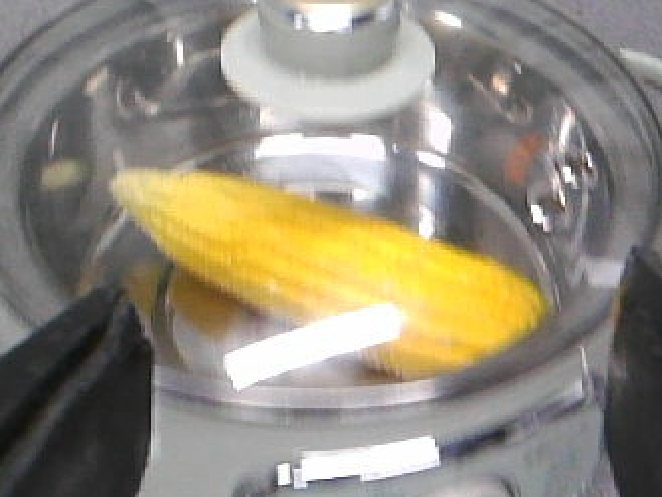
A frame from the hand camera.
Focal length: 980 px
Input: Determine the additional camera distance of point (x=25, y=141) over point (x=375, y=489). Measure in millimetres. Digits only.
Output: 68
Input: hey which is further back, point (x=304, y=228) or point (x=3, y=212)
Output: point (x=304, y=228)
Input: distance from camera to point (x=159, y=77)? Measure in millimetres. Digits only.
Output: 391
